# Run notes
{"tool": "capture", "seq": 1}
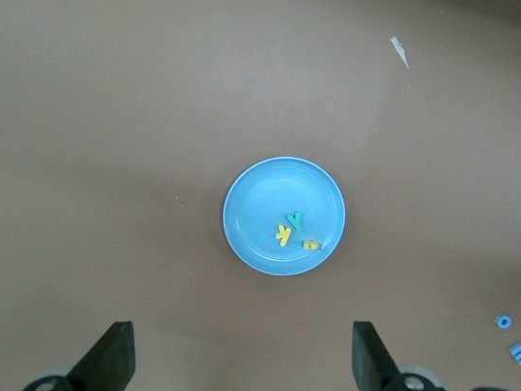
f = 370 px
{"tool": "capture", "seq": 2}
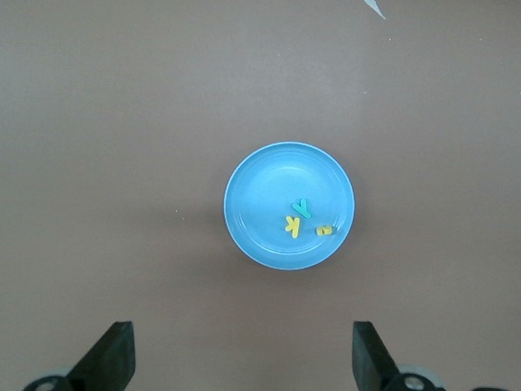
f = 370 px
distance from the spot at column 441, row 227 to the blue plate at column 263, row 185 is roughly 29.0 cm
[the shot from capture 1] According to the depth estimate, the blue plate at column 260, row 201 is 61.4 cm from the camera.
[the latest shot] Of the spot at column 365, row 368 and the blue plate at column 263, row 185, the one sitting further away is the blue plate at column 263, row 185.
